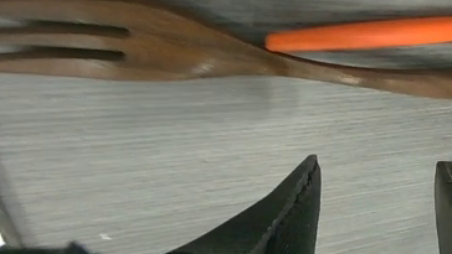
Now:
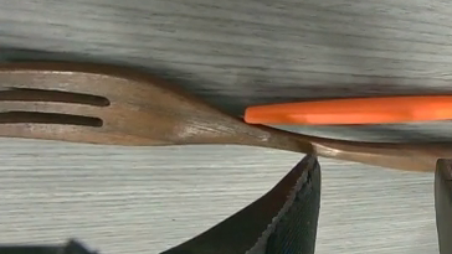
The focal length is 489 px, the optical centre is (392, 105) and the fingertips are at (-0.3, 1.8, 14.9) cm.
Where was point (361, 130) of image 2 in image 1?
[382, 57]
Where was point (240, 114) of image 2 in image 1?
[261, 43]
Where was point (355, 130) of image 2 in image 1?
[376, 57]
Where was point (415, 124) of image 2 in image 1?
[435, 48]
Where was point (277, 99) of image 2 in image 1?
[297, 25]
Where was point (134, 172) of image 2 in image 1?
[162, 110]
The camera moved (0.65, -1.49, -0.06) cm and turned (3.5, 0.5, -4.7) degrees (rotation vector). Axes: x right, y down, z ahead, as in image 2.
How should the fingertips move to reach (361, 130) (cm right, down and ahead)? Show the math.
Same point in image 1: (382, 57)
Lens distortion: small
Corrected for the turn = (382, 57) rotated by (-3.5, -0.5, 4.7) degrees = (381, 86)
Shift in y = 86 − 130 = -44 px
Pixels from centre = 86 − 105 = -19 px
Depth = (focal length × move down − pixels from centre × move ahead) / shift = (489 × (-1.49) − (-19) × (-0.06)) / (-44) = (-728.61 − 1.14) / (-44) = -729.75 / (-44) = 16.6 cm
Right of the camera = (x − centre x) × depth / focal length = (361 − 392) × 16.6 / 489 = -1.1 cm
Down from the camera = (y − centre y) × depth / focal length = (130 − 105) × 16.6 / 489 = 0.8 cm
Offset = (right, down, depth) − fingertips = (-1.1, 0.8, 16.6) − (-0.3, 1.8, 14.9) = (-0.8, -1.0, 1.7) cm
If I closed now, would that point be between the fingertips? no
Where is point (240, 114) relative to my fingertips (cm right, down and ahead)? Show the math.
Same point in image 1: (261, 43)
Lens distortion: small
Corrected for the turn = (261, 43) rotated by (-3.5, -0.5, 4.7) degrees = (262, 62)
Shift in y = 62 − 114 = -52 px
Pixels from centre = 62 − 105 = -43 px
Depth = (focal length × move down − pixels from centre × move ahead) / shift = (489 × (-1.49) − (-43) × (-0.06)) / (-52) = (-728.61 − 2.58) / (-52) = -731.19 / (-52) = 14.1 cm
Right of the camera = (x − centre x) × depth / focal length = (240 − 392) × 14.1 / 489 = -4.4 cm
Down from the camera = (y − centre y) × depth / focal length = (114 − 105) × 14.1 / 489 = 0.3 cm
Offset = (right, down, depth) − fingertips = (-4.4, 0.3, 14.1) − (-0.3, 1.8, 14.9) = (-4.1, -1.5, -0.8) cm
If I closed now, would that point be between the fingertips? maybe
